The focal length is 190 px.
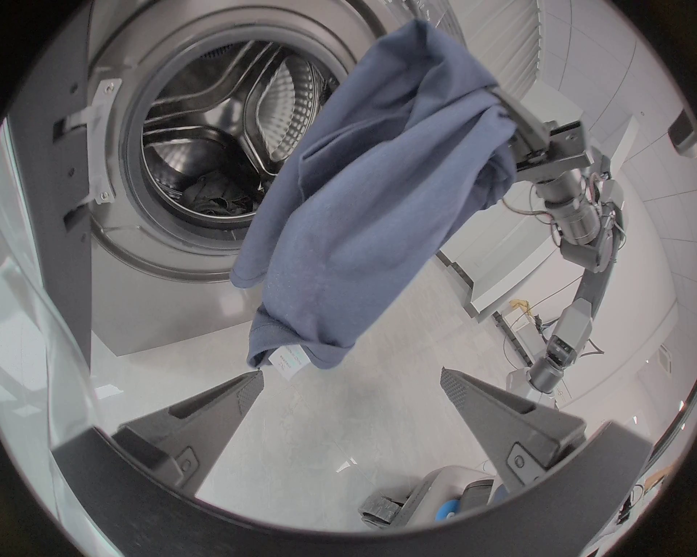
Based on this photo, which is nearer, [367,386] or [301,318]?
[301,318]

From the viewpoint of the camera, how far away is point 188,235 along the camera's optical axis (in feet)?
0.703

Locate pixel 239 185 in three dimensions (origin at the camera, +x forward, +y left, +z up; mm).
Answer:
(392, 265, 224)

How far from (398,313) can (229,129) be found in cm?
102.0

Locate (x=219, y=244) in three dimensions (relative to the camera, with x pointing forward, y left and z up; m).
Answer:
(0.262, 0.205, 0.052)

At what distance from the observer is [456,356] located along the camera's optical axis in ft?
3.396

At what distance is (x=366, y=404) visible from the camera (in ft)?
1.771

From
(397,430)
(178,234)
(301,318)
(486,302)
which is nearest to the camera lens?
(301,318)

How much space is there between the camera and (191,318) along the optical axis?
0.329m

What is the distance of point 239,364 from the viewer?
427 millimetres

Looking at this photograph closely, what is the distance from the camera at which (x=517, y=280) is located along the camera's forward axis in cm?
134.1

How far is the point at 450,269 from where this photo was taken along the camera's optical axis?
7.683ft

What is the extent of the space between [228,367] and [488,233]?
2660 millimetres

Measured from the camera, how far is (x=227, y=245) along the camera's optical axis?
10.72 inches

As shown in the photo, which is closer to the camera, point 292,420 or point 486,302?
point 292,420

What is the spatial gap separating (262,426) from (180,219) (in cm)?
46.8

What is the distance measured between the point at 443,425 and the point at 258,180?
114.4cm
